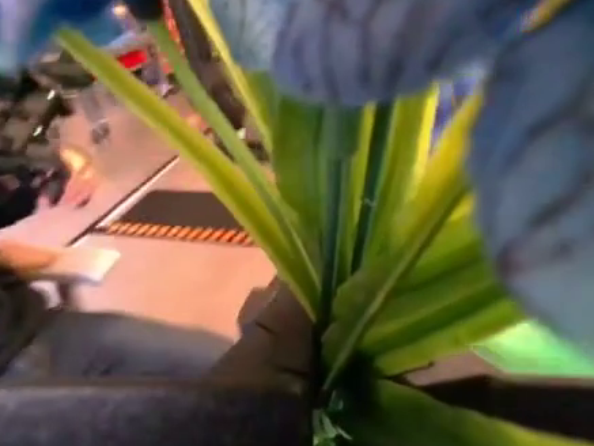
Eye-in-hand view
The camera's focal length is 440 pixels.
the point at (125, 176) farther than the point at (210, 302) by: 1.29 m
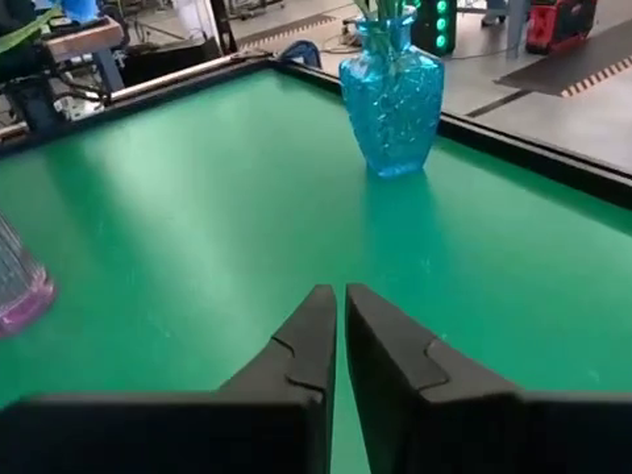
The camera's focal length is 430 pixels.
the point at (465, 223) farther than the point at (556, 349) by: 0.09 m
